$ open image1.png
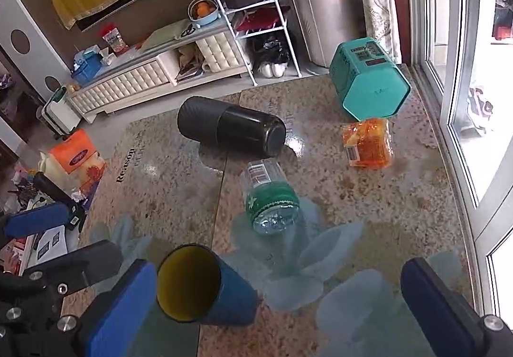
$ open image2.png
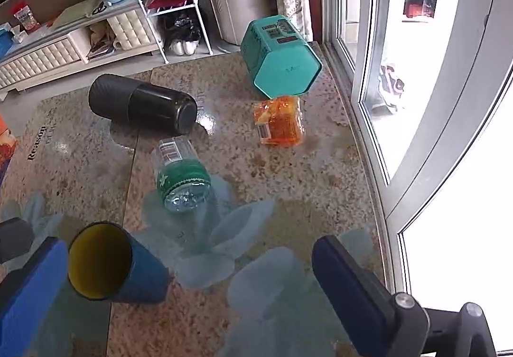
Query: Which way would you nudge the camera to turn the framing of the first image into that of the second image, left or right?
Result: right
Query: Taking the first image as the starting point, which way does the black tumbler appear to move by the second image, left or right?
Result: left
